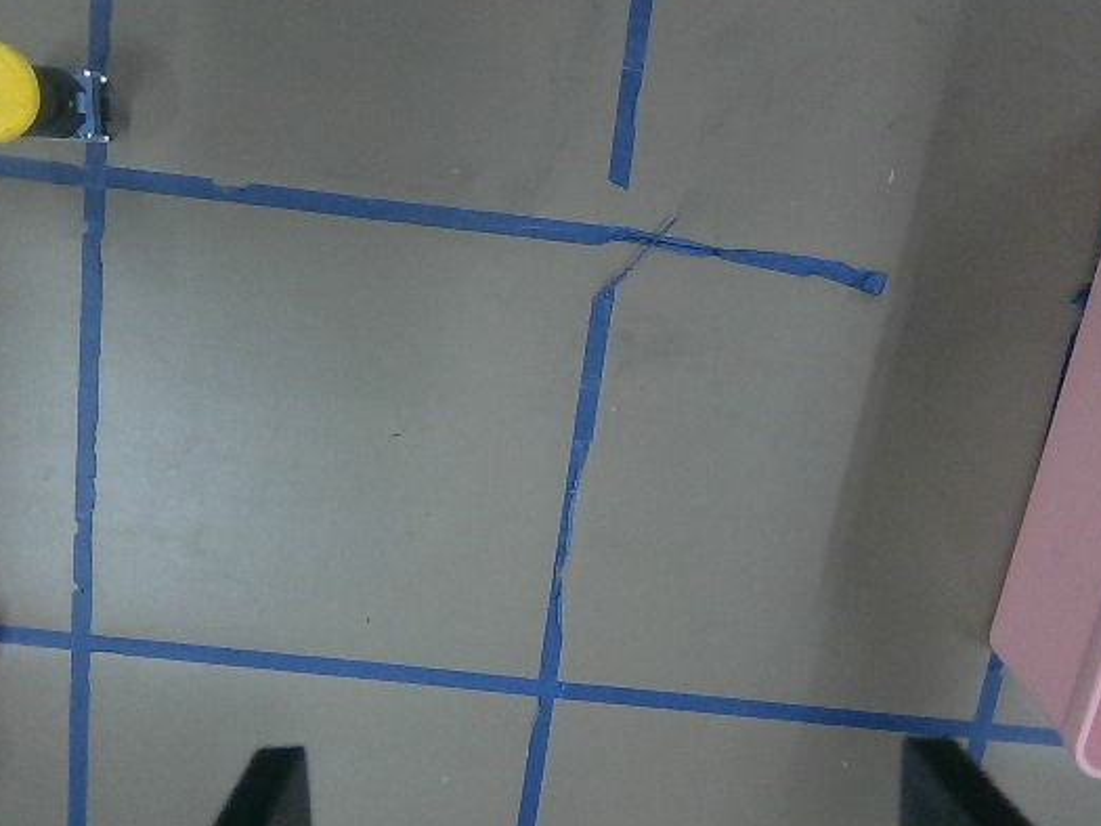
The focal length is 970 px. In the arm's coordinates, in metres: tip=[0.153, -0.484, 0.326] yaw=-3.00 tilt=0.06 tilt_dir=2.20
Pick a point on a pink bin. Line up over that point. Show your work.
Pink bin: pixel (1093, 629)
Going straight down, the gripper lands at: (537, 430)
Gap right in the picture ≈ 0.233 m
Gap up in the picture ≈ -0.079 m
Picture right, in the arm's axes = (cos(yaw), sin(yaw)) = (cos(-3.00), sin(-3.00)) = (-0.990, -0.141)
Picture up, in the arm's axes = (-sin(yaw), cos(yaw)) = (0.141, -0.990)
Move = gap right · picture right + gap up · picture up = 0.233 · (-0.990, -0.141) + (-0.079) · (0.141, -0.990) = (-0.242, 0.045) m
Target = tip + move = (0.153, -0.484) + (-0.242, 0.045) = (-0.089, -0.439) m
Length of the move = √((-0.242)² + 0.045²) = 0.246 m
Lined up before moving (within 0.02 m)? 0.246 ≥ 0.02, so no
